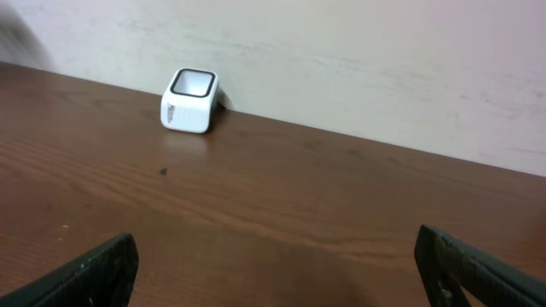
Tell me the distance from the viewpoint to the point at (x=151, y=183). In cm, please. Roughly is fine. 37
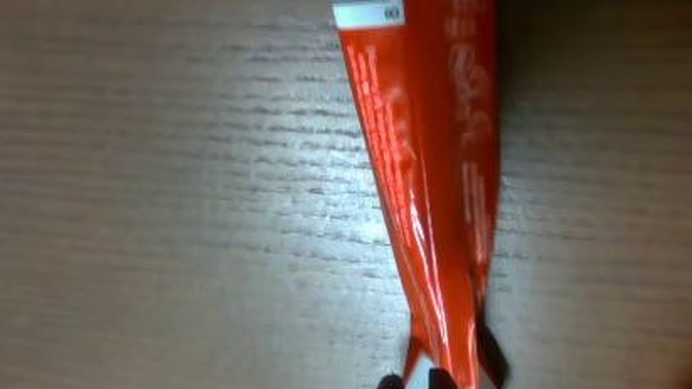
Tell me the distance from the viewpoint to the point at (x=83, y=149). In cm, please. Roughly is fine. 14
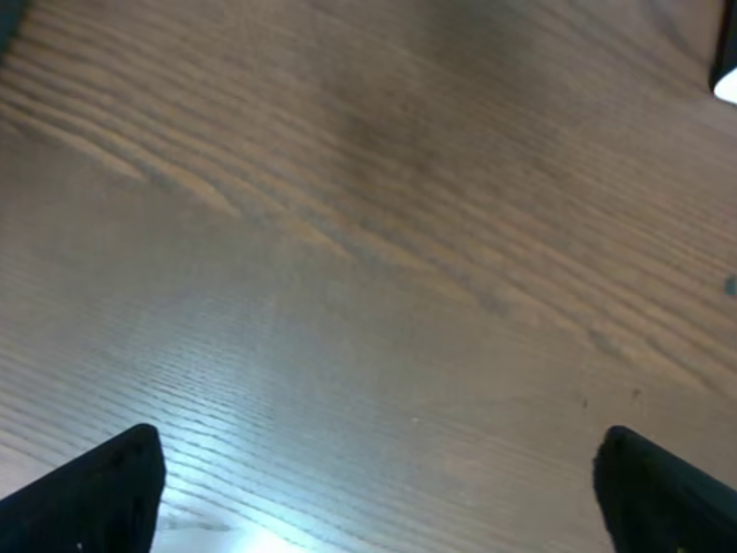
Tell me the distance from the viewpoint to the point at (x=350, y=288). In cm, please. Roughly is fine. 32
